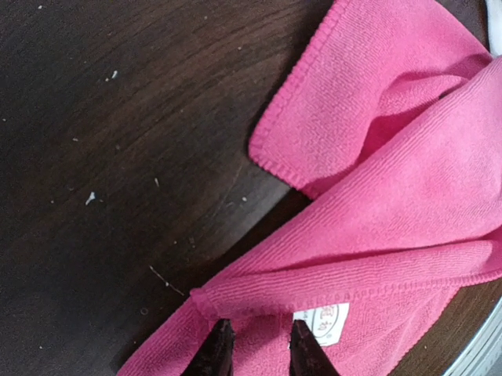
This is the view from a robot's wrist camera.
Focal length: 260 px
To come in line with the gripper, should the small white label at [325, 321] be moved right or left in this photo?
left
As pictured, are the gripper fingers to the right or the left of the pink towel at [382, 125]?
left
The direction from the pink towel at [382, 125] to the small white label at [325, 321] in the image: down or up?
down
